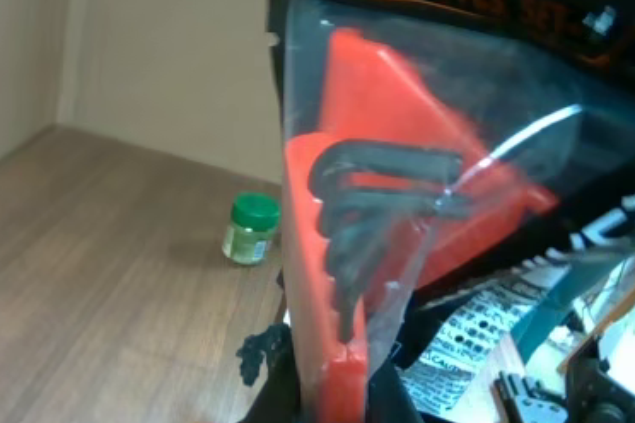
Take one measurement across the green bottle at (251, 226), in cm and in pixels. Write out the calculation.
Actual span ≈ 9.6 cm
Opposite edges: (242, 262), (260, 195)
Apparent span = √((260 - 242)² + (262 - 195)²) = 69 px
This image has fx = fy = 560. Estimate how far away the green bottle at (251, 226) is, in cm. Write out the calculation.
Depth = focal length · actual span / apparent span = 560 · 9.6 / 69 = 77.9 cm
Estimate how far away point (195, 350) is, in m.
0.599
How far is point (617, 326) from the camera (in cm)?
49.1
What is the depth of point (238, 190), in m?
0.948
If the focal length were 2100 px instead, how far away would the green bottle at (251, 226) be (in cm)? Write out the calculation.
Depth = focal length · actual span / apparent span = 2100 · 9.6 / 69 = 292.2 cm
